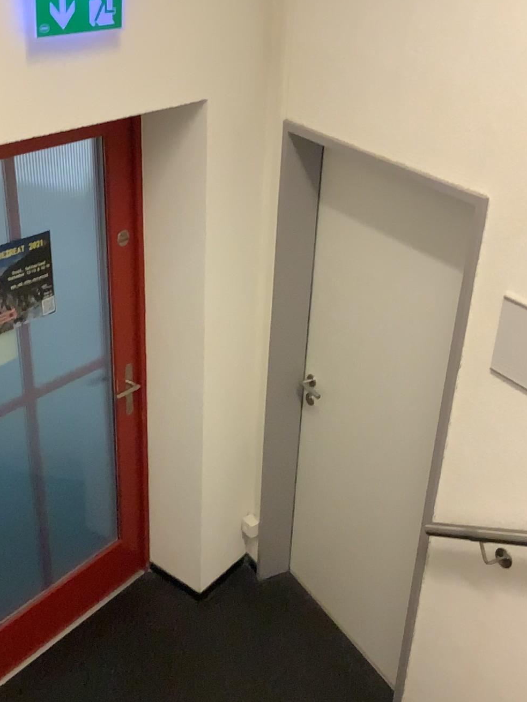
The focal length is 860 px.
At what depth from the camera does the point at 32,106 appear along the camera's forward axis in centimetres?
216

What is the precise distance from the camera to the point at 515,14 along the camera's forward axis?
2003 mm

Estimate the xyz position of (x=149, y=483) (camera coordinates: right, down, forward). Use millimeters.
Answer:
(-481, 560, 3591)

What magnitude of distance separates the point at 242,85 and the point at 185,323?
852mm

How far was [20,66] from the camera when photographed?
2.10m

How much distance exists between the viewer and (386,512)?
3.15 meters

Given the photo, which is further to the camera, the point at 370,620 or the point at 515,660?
the point at 370,620

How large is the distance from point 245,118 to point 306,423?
1260mm

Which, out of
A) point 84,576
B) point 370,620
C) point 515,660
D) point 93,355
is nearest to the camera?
point 515,660

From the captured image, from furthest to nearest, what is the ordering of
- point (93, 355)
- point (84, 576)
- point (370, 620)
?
point (93, 355), point (84, 576), point (370, 620)

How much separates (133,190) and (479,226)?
1322 millimetres

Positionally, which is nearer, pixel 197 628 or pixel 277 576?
pixel 197 628

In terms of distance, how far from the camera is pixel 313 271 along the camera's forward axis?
3.20 metres

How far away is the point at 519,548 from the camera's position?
93.4 inches

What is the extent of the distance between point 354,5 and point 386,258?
792 millimetres

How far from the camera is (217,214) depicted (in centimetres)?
300

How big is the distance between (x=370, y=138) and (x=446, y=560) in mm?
1305

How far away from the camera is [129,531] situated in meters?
3.73

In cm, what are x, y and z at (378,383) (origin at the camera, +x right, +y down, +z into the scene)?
(40, 11, 304)

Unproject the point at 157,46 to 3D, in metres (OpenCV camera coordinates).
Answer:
(-0.31, -0.88, 2.47)

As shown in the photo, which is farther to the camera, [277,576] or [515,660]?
[277,576]

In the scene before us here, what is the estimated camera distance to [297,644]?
137 inches

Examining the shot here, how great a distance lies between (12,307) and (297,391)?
122 cm
